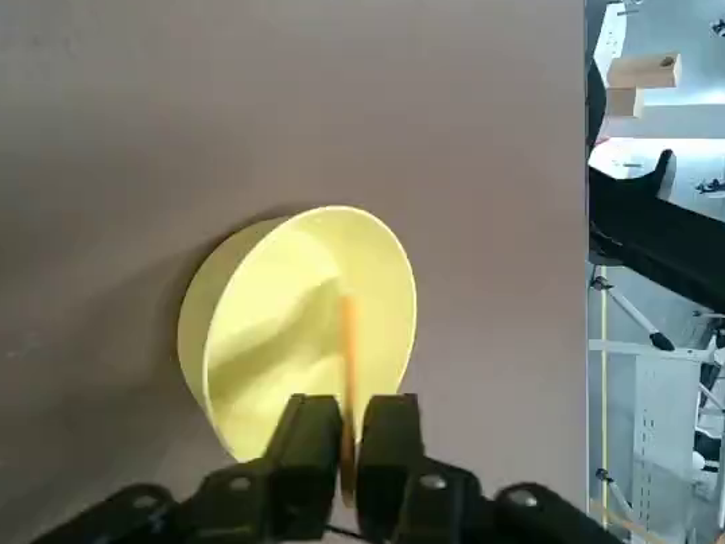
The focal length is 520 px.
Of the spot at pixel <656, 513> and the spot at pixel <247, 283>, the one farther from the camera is the spot at pixel <656, 513>.
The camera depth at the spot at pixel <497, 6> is 14 inches.
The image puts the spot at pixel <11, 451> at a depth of 8 inches.
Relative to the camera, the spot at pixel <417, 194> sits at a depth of 13 inches.
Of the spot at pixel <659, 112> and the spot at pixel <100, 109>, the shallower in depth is the spot at pixel <100, 109>.
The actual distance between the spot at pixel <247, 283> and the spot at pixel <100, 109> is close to 4 inches.
